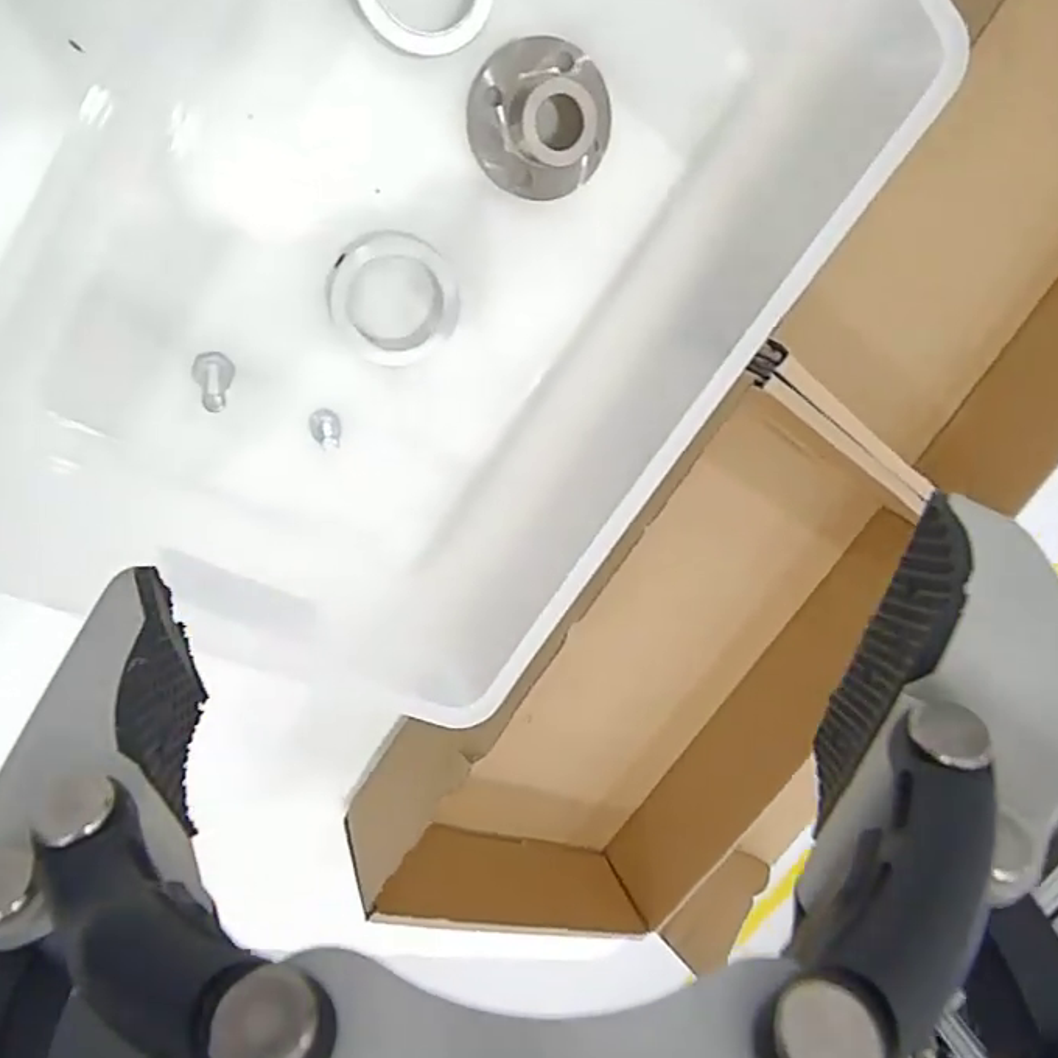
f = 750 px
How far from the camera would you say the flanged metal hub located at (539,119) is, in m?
About 0.264 m.
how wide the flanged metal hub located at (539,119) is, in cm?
Approximately 5.2 cm.
